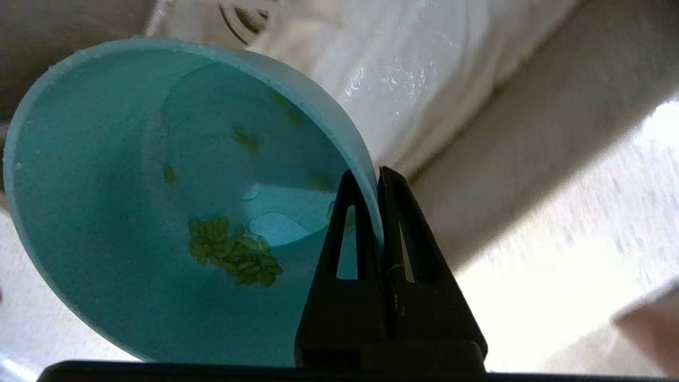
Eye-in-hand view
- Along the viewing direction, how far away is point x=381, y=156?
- 0.414 m.
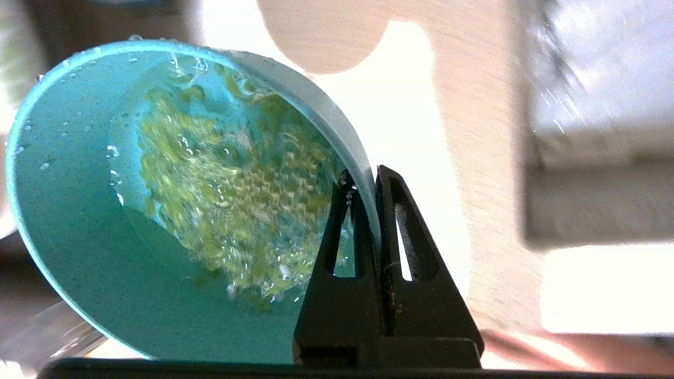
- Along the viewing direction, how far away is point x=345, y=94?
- 0.335 m.
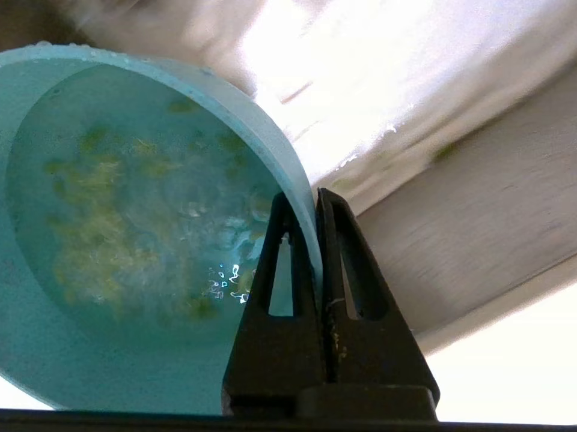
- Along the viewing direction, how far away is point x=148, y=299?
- 0.183 m.
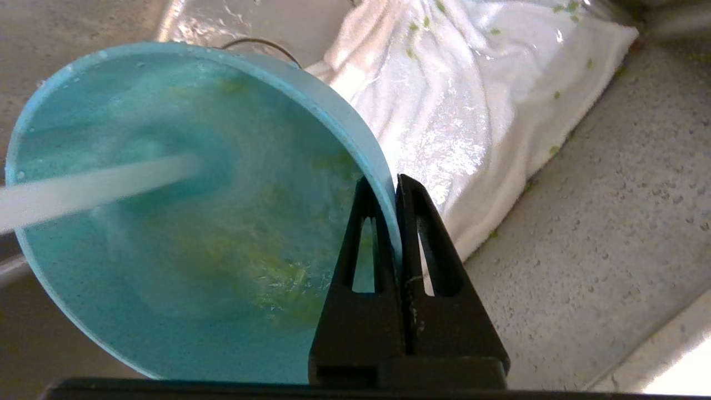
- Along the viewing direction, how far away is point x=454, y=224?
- 0.369 m.
